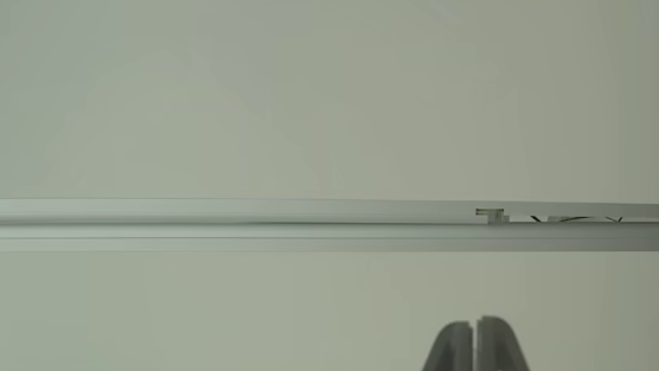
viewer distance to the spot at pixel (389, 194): 0.76 m
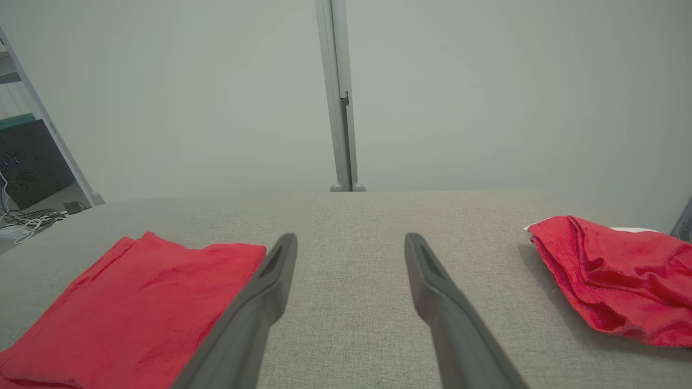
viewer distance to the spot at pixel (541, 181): 0.74 m
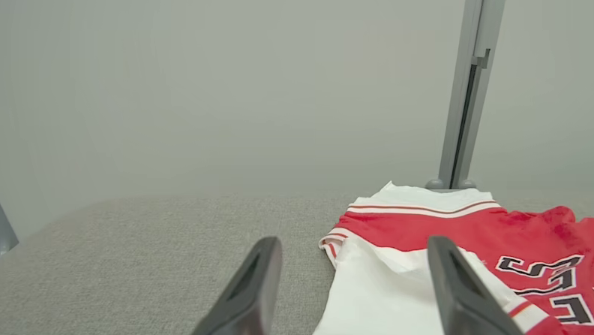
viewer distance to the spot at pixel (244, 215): 0.41 m
